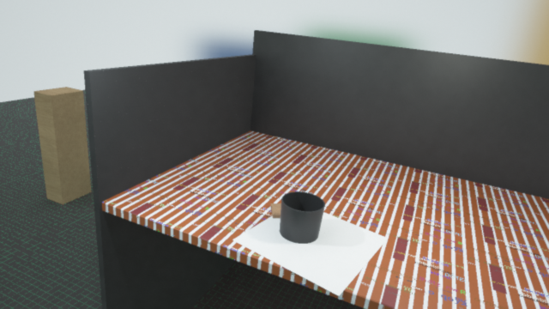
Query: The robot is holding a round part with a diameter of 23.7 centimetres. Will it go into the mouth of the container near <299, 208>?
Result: no
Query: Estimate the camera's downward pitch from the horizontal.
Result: ~20 degrees
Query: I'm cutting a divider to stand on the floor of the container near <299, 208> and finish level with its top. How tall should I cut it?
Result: ~8.7 centimetres
